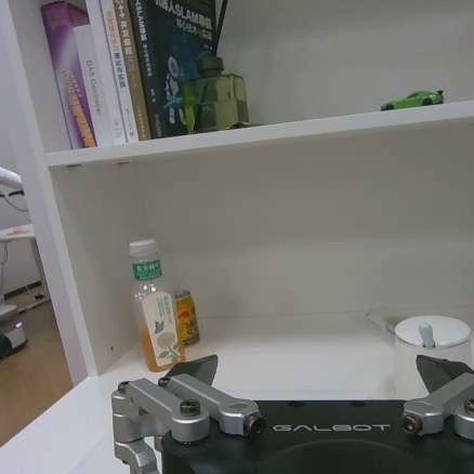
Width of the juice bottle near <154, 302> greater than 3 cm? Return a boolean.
True

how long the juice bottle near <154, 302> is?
20.3 cm

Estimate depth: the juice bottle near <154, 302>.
64.0 cm

